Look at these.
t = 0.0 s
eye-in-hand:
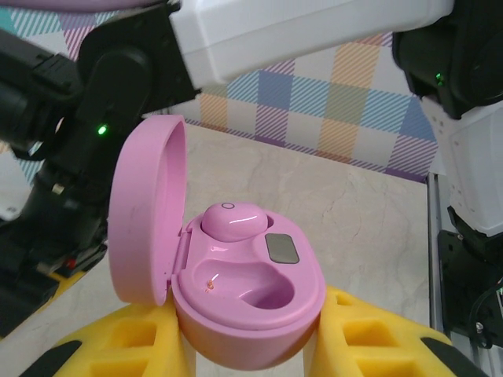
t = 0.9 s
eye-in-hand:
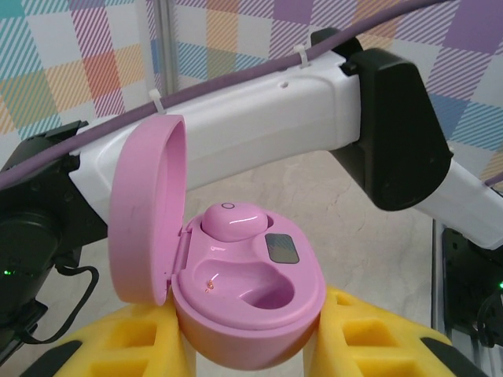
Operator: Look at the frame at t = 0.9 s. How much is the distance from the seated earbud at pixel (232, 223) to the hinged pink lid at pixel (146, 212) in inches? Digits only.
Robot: 1.7
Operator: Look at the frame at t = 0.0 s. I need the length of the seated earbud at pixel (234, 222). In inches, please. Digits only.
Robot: 0.8
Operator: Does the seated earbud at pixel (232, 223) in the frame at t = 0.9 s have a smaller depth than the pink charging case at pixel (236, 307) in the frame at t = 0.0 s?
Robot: No
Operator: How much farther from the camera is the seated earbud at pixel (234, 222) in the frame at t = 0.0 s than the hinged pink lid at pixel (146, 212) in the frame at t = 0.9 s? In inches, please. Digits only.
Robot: 1.5
